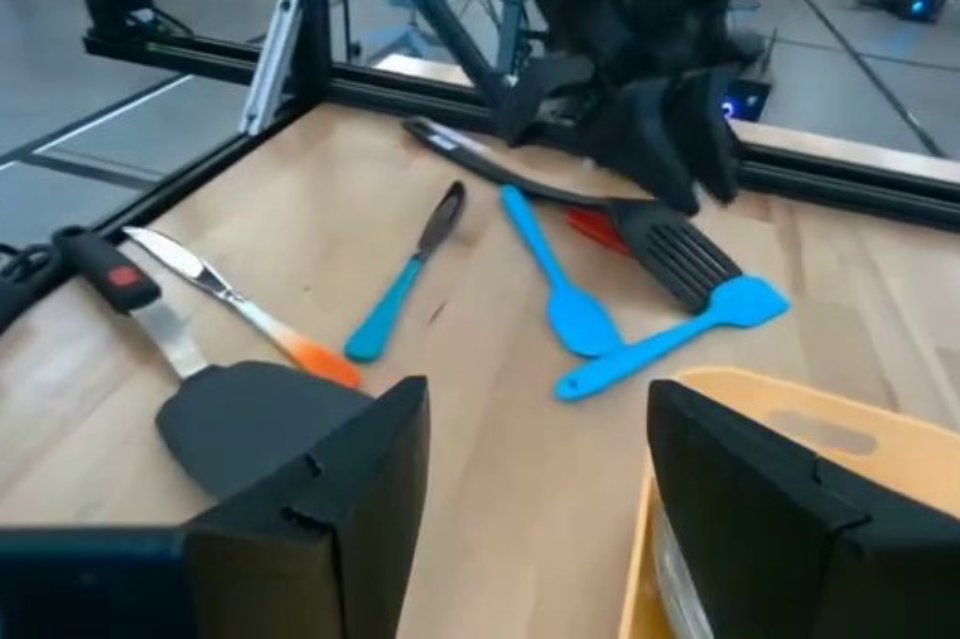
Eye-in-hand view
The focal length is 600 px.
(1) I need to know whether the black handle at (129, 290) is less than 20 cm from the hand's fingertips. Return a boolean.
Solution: false
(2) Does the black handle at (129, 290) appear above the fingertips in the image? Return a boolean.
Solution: True.
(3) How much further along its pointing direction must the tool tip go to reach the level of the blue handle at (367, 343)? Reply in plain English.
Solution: The remaining forward travel before the fingers are even with the blue handle at (367, 343) is 9.0 in.
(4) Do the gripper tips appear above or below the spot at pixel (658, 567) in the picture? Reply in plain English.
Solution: In the picture, the gripper tips are above the spot at pixel (658, 567).
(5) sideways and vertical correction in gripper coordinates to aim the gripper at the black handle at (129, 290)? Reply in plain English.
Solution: The sideways and vertical offset from the gripper's axis to the black handle at (129, 290) is 8.4 in to the left and 2.1 in down.
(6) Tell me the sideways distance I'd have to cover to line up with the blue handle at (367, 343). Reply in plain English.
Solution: The lateral shift required before the jaws line up with the blue handle at (367, 343) is 3.3 in to the left.
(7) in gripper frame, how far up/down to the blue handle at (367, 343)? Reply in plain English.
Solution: In the tool frame, the vertical correction needed to align with the blue handle at (367, 343) is 3.6 in down.
